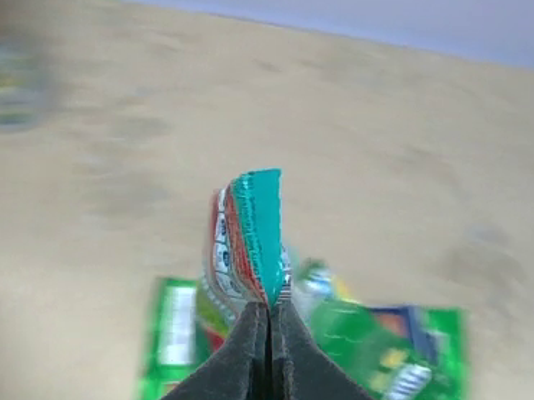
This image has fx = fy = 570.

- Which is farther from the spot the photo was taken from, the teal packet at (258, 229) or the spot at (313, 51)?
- the spot at (313, 51)
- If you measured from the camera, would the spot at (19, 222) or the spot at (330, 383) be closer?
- the spot at (330, 383)
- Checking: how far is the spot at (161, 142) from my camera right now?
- 63.2 centimetres
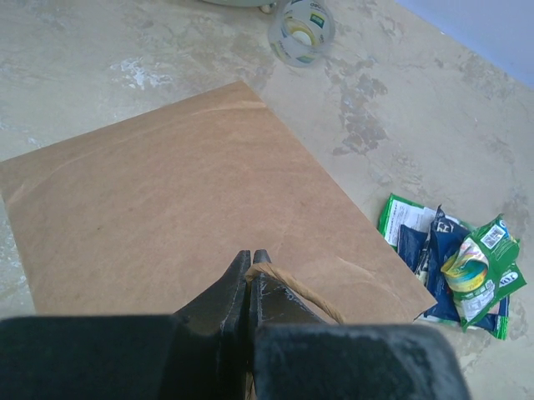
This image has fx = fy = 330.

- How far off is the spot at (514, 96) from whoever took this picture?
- 69.2 centimetres
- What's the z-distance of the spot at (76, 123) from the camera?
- 40.1 centimetres
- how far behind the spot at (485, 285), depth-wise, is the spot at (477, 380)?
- 10.2 centimetres
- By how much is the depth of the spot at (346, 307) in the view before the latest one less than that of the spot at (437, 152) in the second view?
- 16.1 centimetres
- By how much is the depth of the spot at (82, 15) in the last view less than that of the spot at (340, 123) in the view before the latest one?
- 25.0 centimetres
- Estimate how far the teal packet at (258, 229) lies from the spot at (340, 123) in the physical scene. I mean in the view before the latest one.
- 53.9 centimetres
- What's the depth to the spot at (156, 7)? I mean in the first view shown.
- 72.7 centimetres
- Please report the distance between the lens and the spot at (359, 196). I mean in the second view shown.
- 53.1 centimetres
